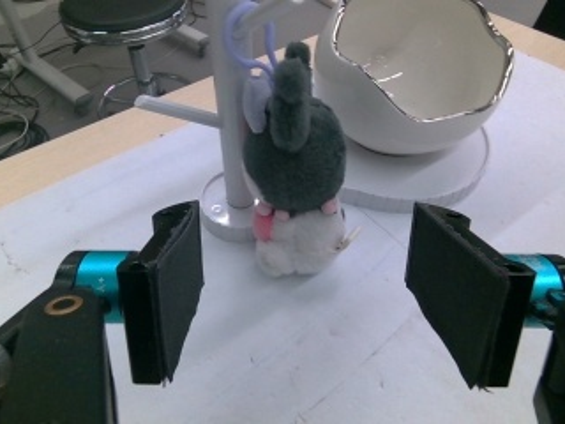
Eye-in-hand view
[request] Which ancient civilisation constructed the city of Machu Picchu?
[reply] The Inca civilisation
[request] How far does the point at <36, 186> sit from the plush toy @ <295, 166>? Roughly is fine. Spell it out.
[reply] nine inches
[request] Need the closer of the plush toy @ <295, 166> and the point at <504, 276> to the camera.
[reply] the point at <504, 276>
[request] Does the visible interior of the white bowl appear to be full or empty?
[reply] Empty
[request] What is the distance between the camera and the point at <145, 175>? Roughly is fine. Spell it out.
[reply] twelve inches
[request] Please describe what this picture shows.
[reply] Two dark gripper jaws face a dark grey and white plush toy hanging from a white stand on a white tabletop, with a white, wavy-rimmed bowl behind it and a round stool in the background.
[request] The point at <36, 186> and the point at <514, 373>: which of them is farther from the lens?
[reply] the point at <36, 186>
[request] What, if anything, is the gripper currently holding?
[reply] The gripper is not holding anything.
